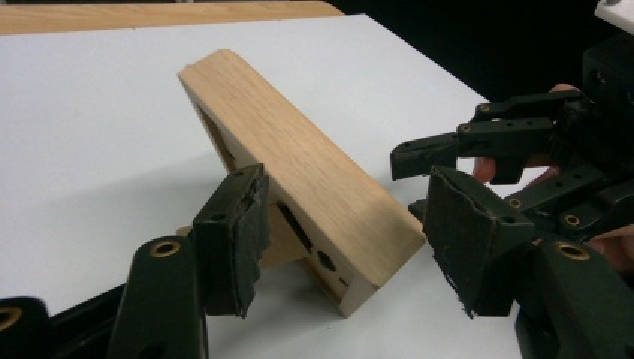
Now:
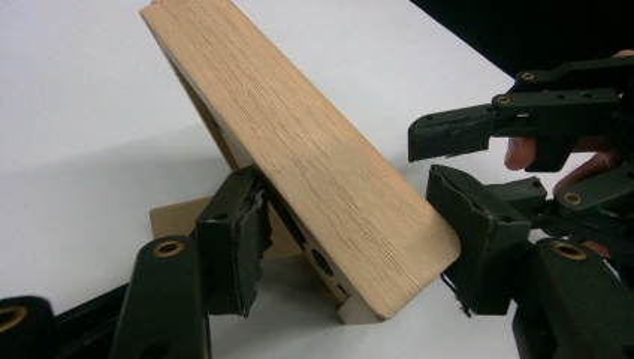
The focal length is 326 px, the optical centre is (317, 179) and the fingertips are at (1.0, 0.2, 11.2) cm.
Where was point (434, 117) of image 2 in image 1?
[411, 143]
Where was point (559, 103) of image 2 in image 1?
[508, 130]
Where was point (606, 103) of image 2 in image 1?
[544, 129]
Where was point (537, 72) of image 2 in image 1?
[492, 105]
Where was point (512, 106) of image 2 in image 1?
[472, 133]
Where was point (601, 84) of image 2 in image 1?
[541, 113]
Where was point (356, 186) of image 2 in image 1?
[351, 199]
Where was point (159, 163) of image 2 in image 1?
[175, 188]
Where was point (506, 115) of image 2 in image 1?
[467, 141]
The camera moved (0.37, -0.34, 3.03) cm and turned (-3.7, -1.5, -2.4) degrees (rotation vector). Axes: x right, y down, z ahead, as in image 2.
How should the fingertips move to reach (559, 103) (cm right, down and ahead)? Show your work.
In image 1: (508, 130)
Lens distortion: small
Without the rotation = (508, 130) rotated by (3.7, 1.5, 2.4) degrees = (524, 116)
Parallax in x = 524 - 559 = -35 px
Pixels from centre = 524 - 317 = 207 px
Depth = (focal length * move right - pixels from centre * move ahead) / parallax = (326 * 0.37 - 207 * 3.03) / (-35) = (120.62 - 627.21) / (-35) = -506.59 / (-35) = 14.5 cm
Right of the camera = (x - centre x) * depth / focal length = (559 - 317) * 14.5 / 326 = 10.8 cm
Down from the camera = (y - centre y) * depth / focal length = (103 - 179) * 14.5 / 326 = -3.4 cm
From the fingertips = (right, down, depth) - fingertips = (10.8, -3.4, 14.5) - (1.0, 0.2, 11.2) = (9.8, -3.6, 3.3) cm
If I closed now, would that point be between the fingertips? no
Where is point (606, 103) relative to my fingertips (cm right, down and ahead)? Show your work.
In image 1: (544, 129)
Lens distortion: small
Without the rotation = (544, 129) rotated by (3.7, 1.5, 2.4) degrees = (562, 116)
Parallax in x = 562 - 606 = -44 px
Pixels from centre = 562 - 317 = 245 px
Depth = (focal length * move right - pixels from centre * move ahead) / parallax = (326 * 0.37 - 245 * 3.03) / (-44) = (120.62 - 742.35) / (-44) = -621.73 / (-44) = 14.1 cm
Right of the camera ~ 12.7 cm
Down from the camera ~ -3.3 cm
From the fingertips = (right, down, depth) - fingertips = (12.7, -3.3, 14.1) - (1.0, 0.2, 11.2) = (11.7, -3.5, 2.9) cm
If I closed now, would that point be between the fingertips? no
